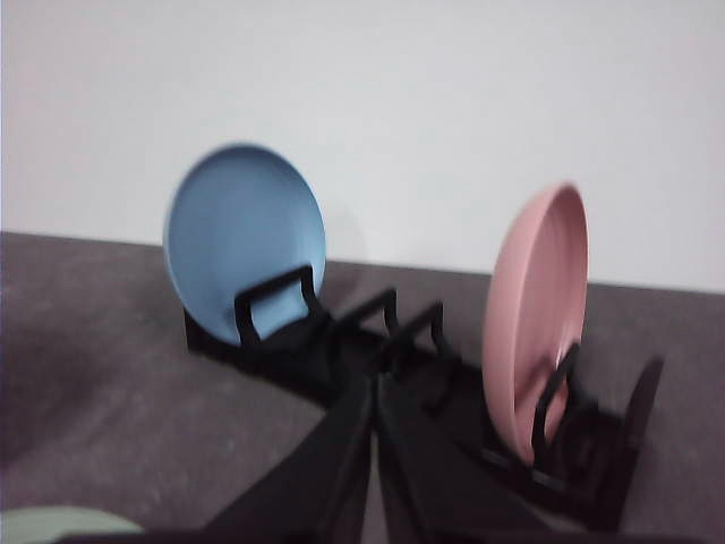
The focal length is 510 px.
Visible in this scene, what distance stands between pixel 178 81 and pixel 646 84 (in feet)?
2.034

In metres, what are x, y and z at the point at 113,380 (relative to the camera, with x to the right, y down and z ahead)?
(-0.234, 0.099, 0.467)

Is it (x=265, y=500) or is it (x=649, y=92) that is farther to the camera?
(x=649, y=92)

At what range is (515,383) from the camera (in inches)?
14.88

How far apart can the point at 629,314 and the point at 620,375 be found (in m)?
0.155

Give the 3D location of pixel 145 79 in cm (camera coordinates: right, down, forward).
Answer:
(-32.3, -27.1, 73.3)

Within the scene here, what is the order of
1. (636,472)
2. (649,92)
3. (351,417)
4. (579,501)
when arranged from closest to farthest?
1. (351,417)
2. (579,501)
3. (636,472)
4. (649,92)

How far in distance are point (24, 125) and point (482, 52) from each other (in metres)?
0.685

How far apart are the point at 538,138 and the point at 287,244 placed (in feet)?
1.189

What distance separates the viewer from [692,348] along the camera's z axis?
1.852 ft

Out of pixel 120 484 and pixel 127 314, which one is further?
pixel 127 314

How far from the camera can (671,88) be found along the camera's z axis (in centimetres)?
63.5

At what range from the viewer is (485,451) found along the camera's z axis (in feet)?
1.198

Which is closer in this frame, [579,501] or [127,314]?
[579,501]

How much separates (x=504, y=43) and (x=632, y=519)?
1.786 feet

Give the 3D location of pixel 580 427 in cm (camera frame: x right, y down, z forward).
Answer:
(16.0, 12.1, 39.6)

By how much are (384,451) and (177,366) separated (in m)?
0.435

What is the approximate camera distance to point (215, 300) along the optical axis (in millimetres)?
489

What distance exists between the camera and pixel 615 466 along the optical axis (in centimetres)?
30.9

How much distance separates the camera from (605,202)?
69.3 centimetres

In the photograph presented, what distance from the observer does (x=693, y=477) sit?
1.245ft

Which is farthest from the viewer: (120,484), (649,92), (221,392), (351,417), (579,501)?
(649,92)

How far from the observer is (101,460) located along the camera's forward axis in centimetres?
37.4
